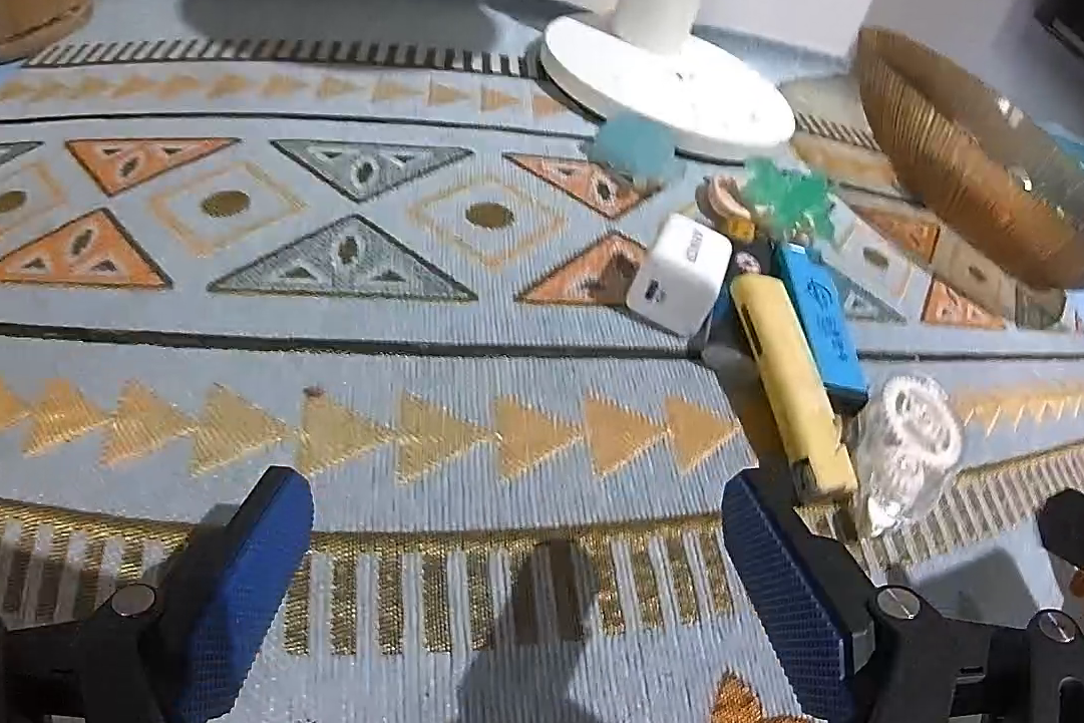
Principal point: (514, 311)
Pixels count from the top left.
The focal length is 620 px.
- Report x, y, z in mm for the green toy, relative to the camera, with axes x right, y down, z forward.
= (123, -49, 251)
